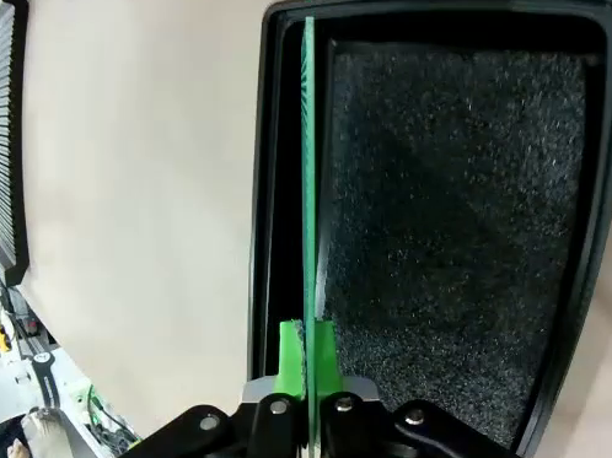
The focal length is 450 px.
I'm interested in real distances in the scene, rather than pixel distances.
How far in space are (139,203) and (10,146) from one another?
41.4 cm

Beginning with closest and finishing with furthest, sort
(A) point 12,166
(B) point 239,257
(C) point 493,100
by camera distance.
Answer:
(C) point 493,100, (B) point 239,257, (A) point 12,166

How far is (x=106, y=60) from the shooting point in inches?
13.13

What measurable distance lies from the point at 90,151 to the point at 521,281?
376 millimetres

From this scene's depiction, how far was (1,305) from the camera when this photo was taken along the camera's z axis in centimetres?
170.8

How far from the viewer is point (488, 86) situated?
0.441 feet

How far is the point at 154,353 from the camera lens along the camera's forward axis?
13.49 inches

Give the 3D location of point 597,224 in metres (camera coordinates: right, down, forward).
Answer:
(0.081, -0.001, 0.104)

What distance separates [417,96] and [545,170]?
0.178ft

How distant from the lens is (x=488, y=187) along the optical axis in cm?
14.0

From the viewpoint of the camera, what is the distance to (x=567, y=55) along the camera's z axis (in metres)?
0.114

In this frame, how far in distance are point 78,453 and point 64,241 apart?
916 millimetres

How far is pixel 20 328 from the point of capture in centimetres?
164.1

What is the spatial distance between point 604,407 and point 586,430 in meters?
0.012

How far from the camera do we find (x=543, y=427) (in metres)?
0.125

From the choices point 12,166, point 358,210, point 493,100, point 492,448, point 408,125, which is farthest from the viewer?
point 12,166

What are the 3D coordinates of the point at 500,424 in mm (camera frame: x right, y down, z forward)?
(73, 73, 143)

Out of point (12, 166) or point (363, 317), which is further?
point (12, 166)

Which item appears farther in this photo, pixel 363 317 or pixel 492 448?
pixel 363 317

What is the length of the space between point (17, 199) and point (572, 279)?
2.312 ft

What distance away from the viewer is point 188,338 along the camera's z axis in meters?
0.298

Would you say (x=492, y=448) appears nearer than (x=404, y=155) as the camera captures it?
Yes

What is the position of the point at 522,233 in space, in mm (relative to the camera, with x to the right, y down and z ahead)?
(71, 2, 133)
